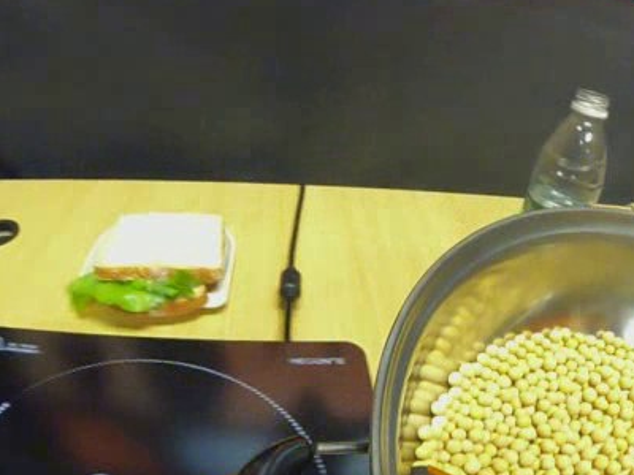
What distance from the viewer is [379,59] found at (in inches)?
22.01

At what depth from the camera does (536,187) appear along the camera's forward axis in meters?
0.414

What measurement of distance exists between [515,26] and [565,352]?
463mm

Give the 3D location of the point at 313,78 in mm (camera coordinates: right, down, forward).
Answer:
(-5, -218, 584)

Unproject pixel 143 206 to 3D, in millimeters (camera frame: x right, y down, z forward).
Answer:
(-211, -43, 590)

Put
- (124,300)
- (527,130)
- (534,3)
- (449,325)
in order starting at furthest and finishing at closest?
(527,130), (534,3), (124,300), (449,325)

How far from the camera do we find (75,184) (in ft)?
2.096

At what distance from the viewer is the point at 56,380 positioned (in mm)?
277

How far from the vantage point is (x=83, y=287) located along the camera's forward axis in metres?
0.393

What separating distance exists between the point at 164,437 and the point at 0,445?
99 millimetres

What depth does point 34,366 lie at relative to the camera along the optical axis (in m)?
0.284

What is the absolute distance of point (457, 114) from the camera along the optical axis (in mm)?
586

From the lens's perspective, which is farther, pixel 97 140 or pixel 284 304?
pixel 97 140

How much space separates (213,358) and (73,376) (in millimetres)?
93

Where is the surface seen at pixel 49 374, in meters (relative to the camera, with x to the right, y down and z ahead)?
(-0.171, 0.098, 0.280)

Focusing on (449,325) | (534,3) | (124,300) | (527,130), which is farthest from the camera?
(527,130)

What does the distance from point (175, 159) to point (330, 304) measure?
1.164ft

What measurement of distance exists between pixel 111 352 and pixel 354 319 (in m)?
0.207

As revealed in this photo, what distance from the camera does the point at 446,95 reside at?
57.5 cm

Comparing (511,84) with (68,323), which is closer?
(68,323)

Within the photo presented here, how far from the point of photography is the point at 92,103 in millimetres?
616

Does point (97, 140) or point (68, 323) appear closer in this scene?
point (68, 323)

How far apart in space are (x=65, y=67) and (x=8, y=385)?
50.5cm
